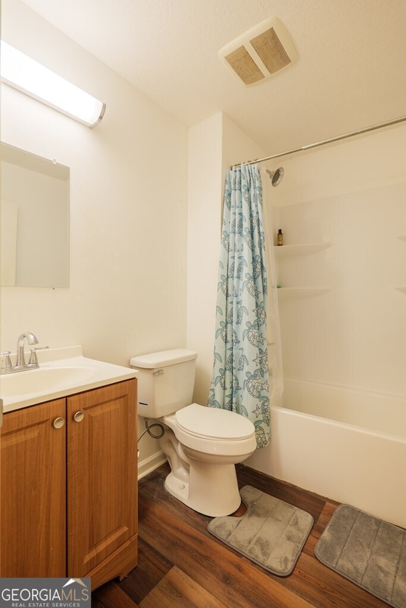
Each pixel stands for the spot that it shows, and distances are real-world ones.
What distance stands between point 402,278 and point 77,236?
2.22m

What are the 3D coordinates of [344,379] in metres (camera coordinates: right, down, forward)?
(1.15, 0.62, 2.36)

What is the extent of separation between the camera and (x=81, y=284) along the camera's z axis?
4.90 ft

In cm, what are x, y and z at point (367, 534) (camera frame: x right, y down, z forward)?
(79, 111, 140)

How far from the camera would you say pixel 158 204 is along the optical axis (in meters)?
1.94

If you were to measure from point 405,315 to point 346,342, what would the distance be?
460mm

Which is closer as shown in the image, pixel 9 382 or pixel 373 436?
pixel 9 382

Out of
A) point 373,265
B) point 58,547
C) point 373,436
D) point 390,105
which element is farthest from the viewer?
point 373,265

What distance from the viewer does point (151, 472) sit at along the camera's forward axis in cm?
186

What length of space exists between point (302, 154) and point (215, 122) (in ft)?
3.24

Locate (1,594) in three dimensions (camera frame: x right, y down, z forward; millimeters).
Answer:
(-499, 721, 719)

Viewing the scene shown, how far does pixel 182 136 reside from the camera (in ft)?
6.95

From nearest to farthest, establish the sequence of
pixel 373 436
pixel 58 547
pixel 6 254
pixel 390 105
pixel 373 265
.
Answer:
pixel 58 547 → pixel 6 254 → pixel 373 436 → pixel 390 105 → pixel 373 265

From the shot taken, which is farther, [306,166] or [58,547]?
[306,166]

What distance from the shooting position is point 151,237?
6.18ft

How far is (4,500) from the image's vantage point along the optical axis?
0.82 meters

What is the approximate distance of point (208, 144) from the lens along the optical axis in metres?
2.06

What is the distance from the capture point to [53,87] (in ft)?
4.33

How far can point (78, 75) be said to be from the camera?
1.49 m

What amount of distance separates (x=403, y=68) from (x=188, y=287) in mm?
1803

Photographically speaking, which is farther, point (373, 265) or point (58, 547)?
point (373, 265)

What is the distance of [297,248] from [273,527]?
199cm

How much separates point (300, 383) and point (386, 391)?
0.64 meters
